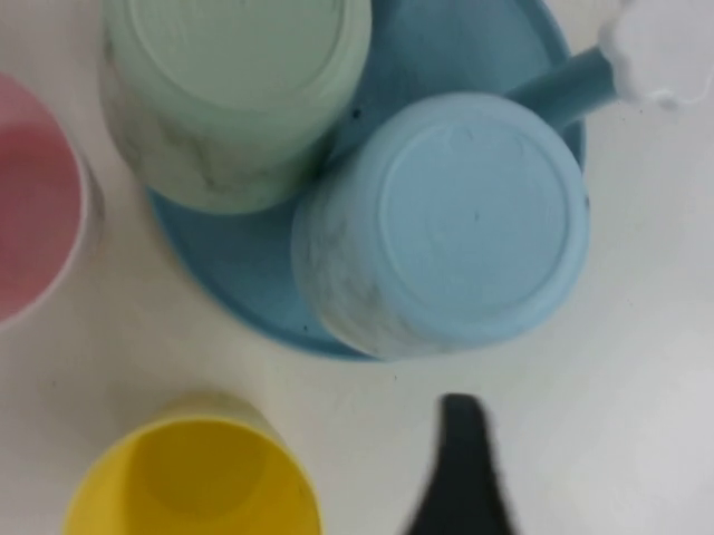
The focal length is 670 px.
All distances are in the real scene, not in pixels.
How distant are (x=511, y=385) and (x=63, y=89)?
0.235 meters

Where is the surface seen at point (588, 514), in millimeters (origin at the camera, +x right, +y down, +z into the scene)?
(112, 113, 322)

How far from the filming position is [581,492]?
0.322 meters

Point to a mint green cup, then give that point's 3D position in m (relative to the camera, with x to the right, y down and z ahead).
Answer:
(233, 90), at (-0.027, -0.042, 0.153)

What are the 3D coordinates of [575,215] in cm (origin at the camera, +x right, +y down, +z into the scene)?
(5.4, -1.5, 16.3)

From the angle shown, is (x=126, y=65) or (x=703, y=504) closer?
(x=126, y=65)

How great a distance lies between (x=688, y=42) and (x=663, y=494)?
0.237 metres

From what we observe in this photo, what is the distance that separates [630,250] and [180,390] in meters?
0.219

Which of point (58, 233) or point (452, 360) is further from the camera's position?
point (452, 360)

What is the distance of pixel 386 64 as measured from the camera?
303mm

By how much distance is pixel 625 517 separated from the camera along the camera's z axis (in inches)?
12.82

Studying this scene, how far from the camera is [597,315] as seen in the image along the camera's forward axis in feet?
1.059

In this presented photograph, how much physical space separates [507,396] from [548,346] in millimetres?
31

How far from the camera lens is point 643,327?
327mm

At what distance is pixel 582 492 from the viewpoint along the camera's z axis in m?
0.322

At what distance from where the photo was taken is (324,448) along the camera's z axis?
30.1 cm

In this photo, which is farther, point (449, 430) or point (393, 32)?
point (393, 32)

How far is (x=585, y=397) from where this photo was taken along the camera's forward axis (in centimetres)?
32.2
